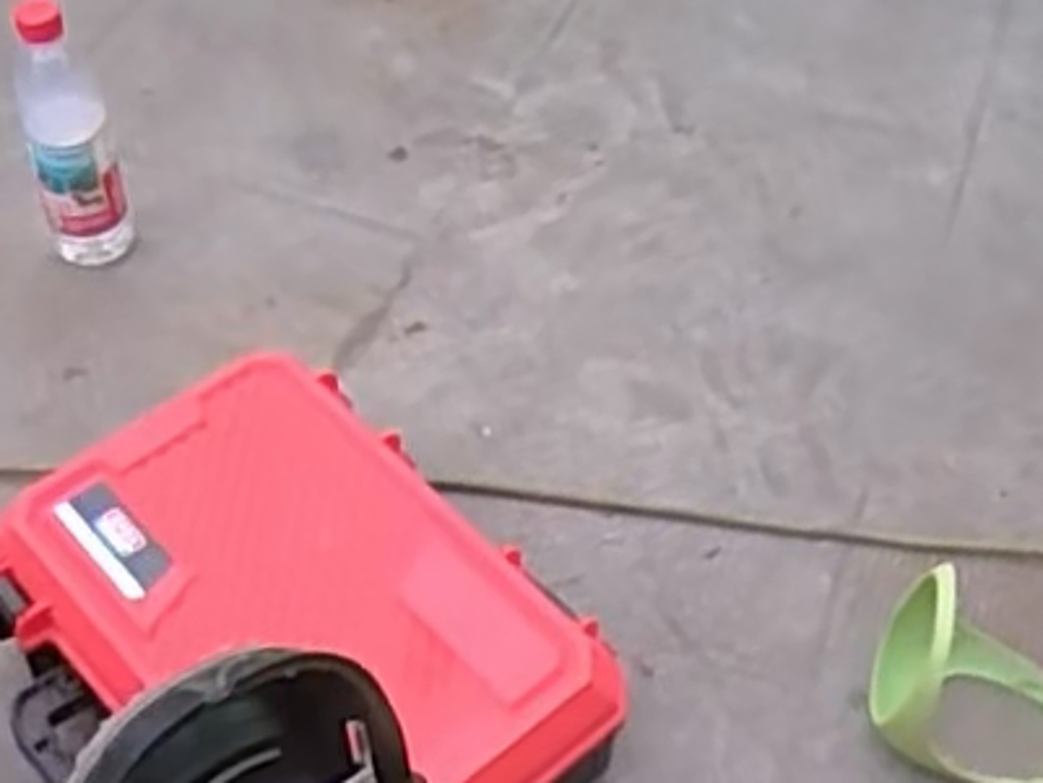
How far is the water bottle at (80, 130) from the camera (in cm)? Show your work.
Opposite edges: (33, 0), (104, 267)
Actual size ≈ 23.6 cm
Size in pixels = √((104 - 33)² + (267 - 0)²) = 276 px
Focal length ≈ 1540 px
Distance = focal length × actual size / size in pixels = 1540 × 23.6 / 276 = 131.7 cm
